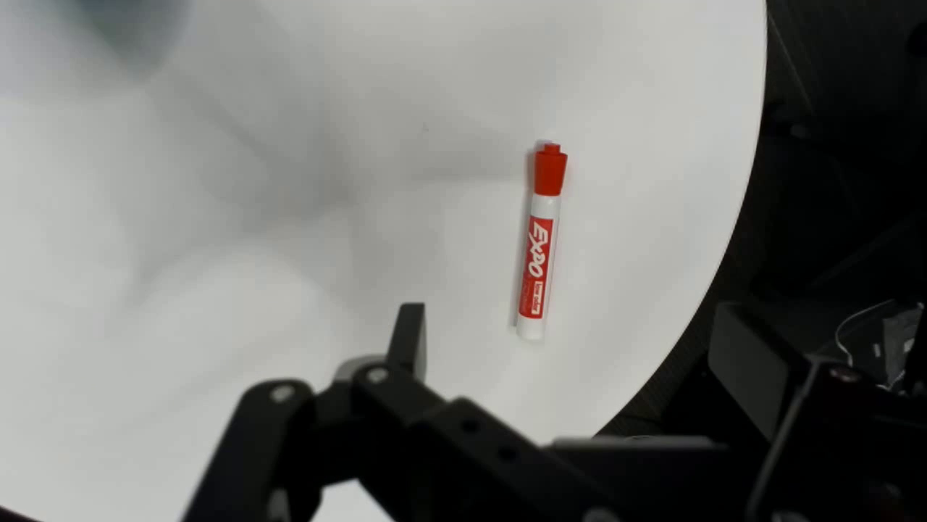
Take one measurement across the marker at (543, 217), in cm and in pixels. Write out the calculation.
Physical span ≈ 12.6 cm
Edge pixels: (530, 339), (552, 143)
Span in pixels = √((552 − 530)² + (339 − 143)²) = 197 px
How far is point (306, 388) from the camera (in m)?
0.11
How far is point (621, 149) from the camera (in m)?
0.32
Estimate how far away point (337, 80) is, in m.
0.28
